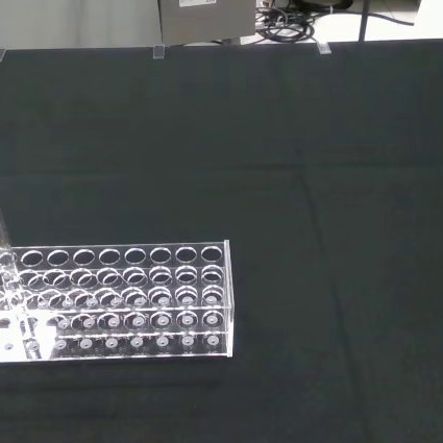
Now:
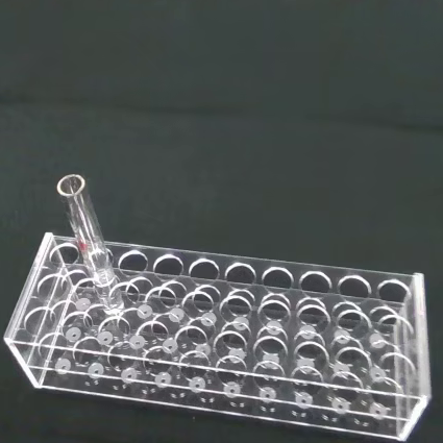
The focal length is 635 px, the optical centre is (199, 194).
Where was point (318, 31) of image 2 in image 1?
[162, 113]
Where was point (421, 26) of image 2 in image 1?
[234, 105]
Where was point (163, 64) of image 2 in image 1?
[45, 142]
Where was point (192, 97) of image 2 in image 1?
[70, 163]
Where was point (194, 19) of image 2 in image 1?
[68, 110]
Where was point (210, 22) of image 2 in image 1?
[80, 112]
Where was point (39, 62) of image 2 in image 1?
out of view
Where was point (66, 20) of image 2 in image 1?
out of view
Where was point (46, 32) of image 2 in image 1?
out of view
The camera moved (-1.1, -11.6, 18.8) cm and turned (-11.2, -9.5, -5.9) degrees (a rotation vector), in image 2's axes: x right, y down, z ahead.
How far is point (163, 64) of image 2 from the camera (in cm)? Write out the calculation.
Match in image 1: (45, 142)
Lens distortion: small
Corrected for the turn = (45, 142) rotated by (11.2, 9.5, 5.9) degrees = (162, 6)
Disparity in y = 6 − 64 = -58 px
Pixels from centre = 6 − 194 = -188 px
Depth = (focal length × move down − pixels from centre × move ahead) ÷ disparity = (635 × (-11.6) − (-188) × 18.8) ÷ (-58) = (-7366 − (-3534.4)) ÷ (-58) = -3831.6 ÷ (-58) = 66.1 cm
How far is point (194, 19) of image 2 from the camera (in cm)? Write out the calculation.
Match in image 1: (68, 110)
Lens distortion: small
Corrected for the turn = (68, 110) rotated by (11.2, 9.5, 5.9) degrees = (188, -27)
Disparity in y = -27 − 19 = -46 px
Pixels from centre = -27 − 194 = -221 px
Depth = (focal length × move down − pixels from centre × move ahead) ÷ disparity = (635 × (-11.6) − (-221) × 18.8) ÷ (-46) = (-7366 − (-4154.8)) ÷ (-46) = -3211.2 ÷ (-46) = 69.8 cm
